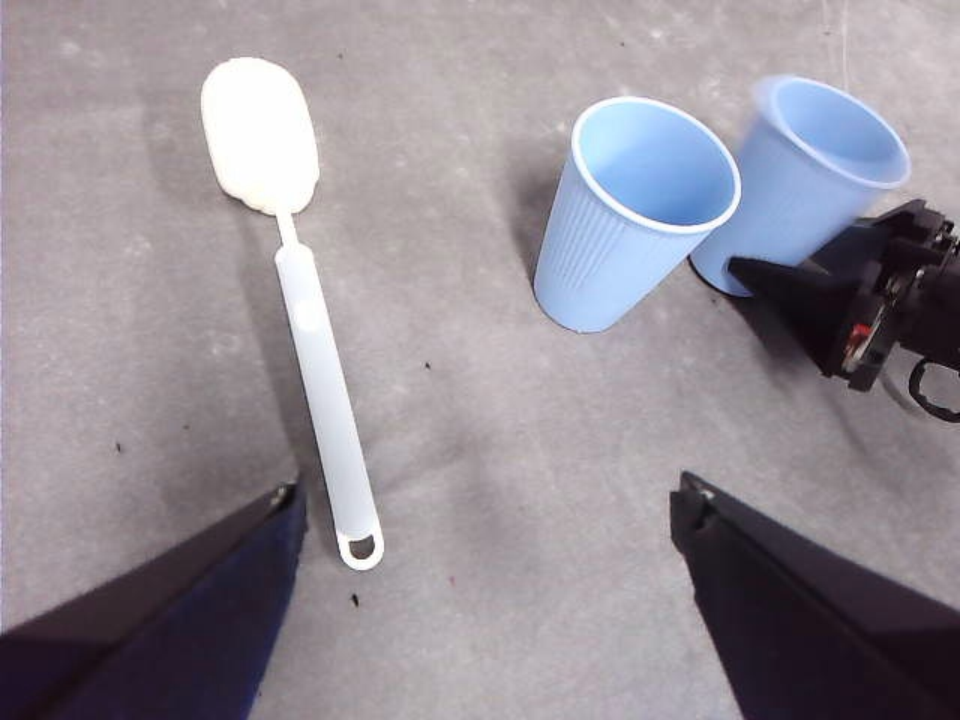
How far is the brush at pixel (312, 375) in front of your fingers, counting only the direction they point?
1) 43 centimeters
2) 19 centimeters
3) 28 centimeters
4) 65 centimeters
2) 19 centimeters
Does the brush at pixel (312, 375) lie on the left-hand or right-hand side of the gripper?
1) left
2) right
1) left
